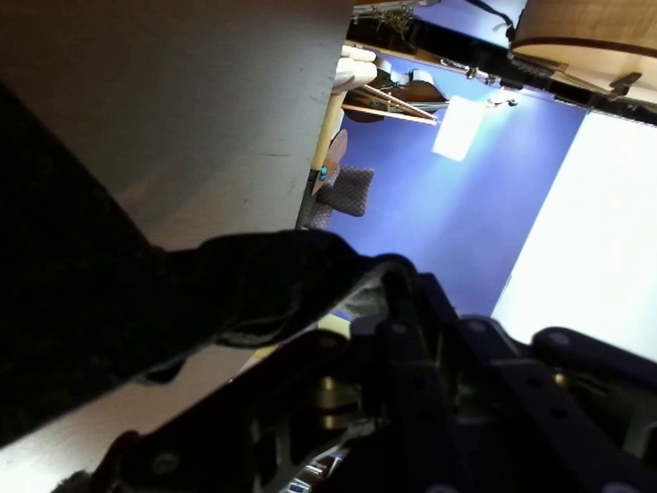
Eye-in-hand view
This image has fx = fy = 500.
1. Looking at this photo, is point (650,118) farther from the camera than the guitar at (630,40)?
Yes
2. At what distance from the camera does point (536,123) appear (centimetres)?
307.3 centimetres
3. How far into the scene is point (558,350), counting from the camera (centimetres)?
11.6 centimetres
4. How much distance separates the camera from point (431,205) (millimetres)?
3271 millimetres
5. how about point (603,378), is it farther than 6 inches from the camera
No
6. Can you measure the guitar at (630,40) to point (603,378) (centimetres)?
42.8 centimetres
